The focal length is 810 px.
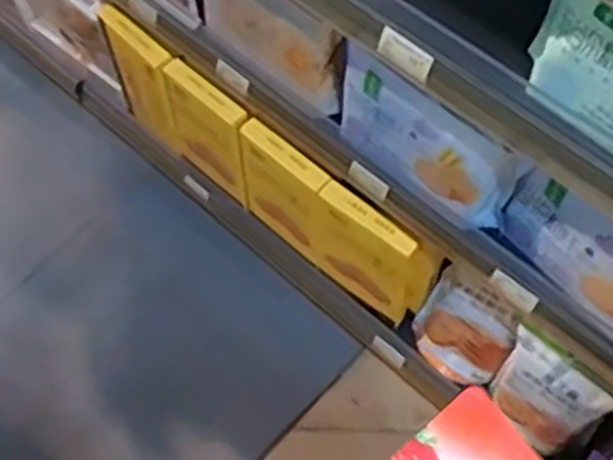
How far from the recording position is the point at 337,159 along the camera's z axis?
123.5cm

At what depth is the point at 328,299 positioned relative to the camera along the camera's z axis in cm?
159.2

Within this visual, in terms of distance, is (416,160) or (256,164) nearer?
(416,160)

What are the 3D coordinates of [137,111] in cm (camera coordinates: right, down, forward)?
(-36.0, -25.1, 174.2)

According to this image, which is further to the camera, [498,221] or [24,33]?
[24,33]

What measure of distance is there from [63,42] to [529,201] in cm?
117.5

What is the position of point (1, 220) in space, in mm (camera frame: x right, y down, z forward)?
(-743, -23, 2009)

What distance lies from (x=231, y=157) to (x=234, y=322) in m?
0.627

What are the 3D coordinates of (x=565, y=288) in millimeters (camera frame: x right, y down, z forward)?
(323, 73, 1010)

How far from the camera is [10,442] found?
1.846 m

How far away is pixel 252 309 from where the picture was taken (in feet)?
6.702

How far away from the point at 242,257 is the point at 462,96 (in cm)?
117.8

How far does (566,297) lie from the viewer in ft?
3.372

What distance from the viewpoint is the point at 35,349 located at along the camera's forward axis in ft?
6.048

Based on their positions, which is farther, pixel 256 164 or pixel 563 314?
pixel 256 164

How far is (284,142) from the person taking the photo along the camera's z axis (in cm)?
134.1

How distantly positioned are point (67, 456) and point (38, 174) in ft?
2.232

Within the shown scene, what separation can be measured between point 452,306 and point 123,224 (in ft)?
3.028

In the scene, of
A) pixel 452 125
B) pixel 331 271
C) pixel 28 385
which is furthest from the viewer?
pixel 28 385

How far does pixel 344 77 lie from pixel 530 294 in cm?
38.1

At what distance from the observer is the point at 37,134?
2044 millimetres

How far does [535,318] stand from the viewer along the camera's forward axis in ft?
3.888

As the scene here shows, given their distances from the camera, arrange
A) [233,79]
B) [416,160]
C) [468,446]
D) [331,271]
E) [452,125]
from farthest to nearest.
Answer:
[331,271], [233,79], [416,160], [452,125], [468,446]
